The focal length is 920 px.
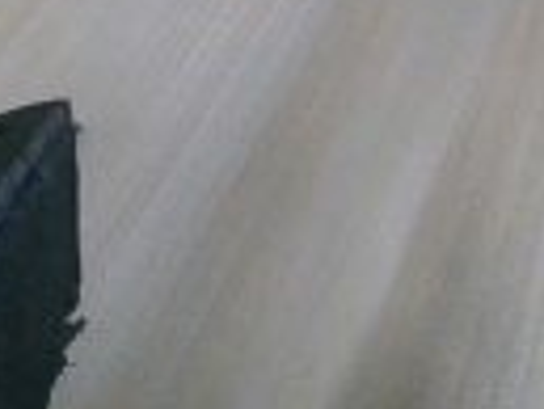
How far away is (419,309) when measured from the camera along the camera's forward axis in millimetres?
145

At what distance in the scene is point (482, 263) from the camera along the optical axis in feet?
0.490

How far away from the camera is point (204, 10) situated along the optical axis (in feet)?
0.569

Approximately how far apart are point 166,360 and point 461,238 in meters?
0.051

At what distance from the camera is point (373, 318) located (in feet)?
0.475

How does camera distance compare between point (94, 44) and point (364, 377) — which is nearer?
point (364, 377)

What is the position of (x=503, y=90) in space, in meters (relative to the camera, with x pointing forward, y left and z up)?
(0.166, -0.042, 0.021)

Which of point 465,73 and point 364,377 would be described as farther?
point 465,73

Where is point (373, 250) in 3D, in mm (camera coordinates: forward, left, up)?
(150, -16, -7)

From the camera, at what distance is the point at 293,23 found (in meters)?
0.172

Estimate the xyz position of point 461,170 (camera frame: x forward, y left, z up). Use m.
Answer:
(0.158, -0.032, 0.006)

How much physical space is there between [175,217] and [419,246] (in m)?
0.040

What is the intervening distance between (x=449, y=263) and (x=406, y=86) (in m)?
0.035

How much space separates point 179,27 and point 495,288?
74 millimetres

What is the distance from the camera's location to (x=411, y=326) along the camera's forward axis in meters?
0.144

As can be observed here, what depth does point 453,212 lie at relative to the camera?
0.504 ft

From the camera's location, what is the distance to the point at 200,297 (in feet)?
0.479

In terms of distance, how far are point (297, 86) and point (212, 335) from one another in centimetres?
4.9

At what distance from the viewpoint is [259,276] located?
14.8 cm

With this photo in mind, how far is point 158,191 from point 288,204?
0.022 meters
